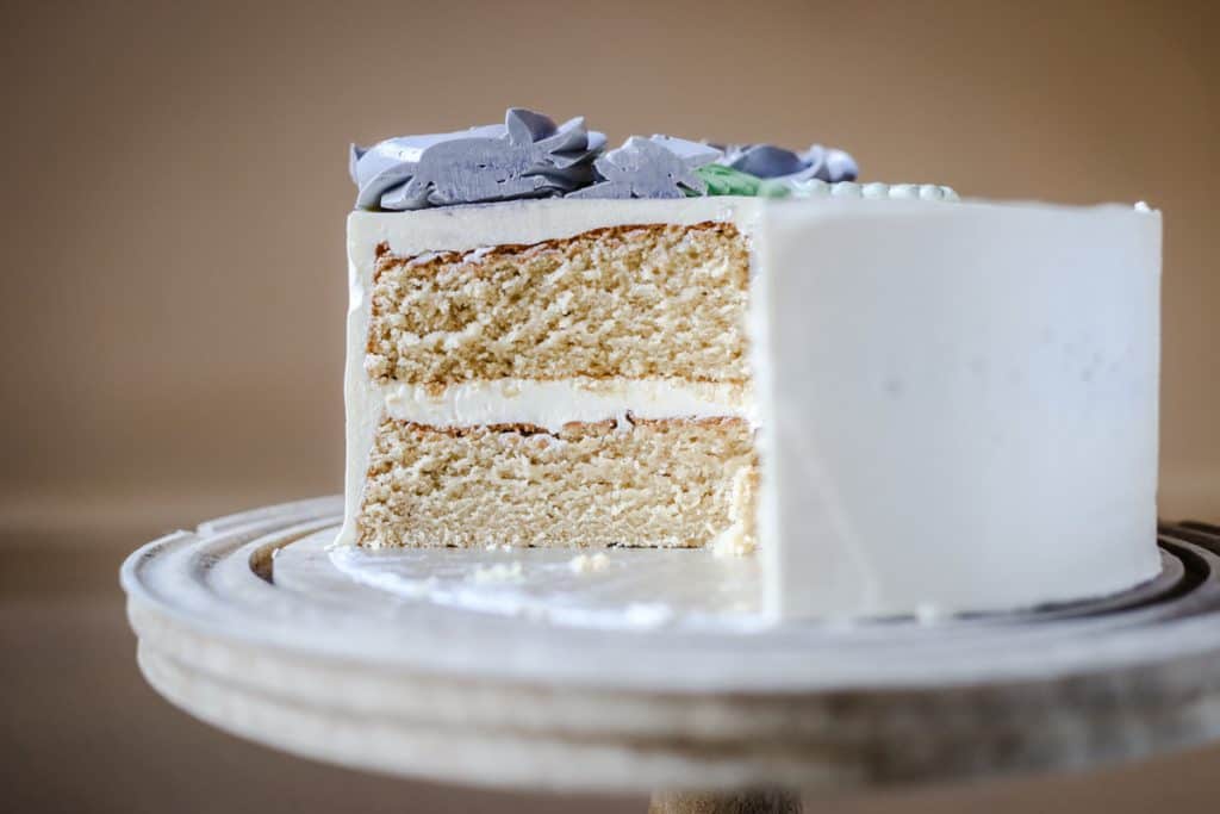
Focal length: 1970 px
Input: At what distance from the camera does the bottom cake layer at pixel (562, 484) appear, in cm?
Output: The camera is 47.8 cm from the bottom cake layer at pixel (562, 484).
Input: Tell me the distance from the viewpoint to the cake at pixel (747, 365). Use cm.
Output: 47.3 cm or so.
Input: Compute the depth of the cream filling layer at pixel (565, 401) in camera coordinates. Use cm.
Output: I'd estimate 47.8 cm.
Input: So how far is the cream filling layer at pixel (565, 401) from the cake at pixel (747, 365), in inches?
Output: About 1.8 in.
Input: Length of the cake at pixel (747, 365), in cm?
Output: That's around 19.0 cm.
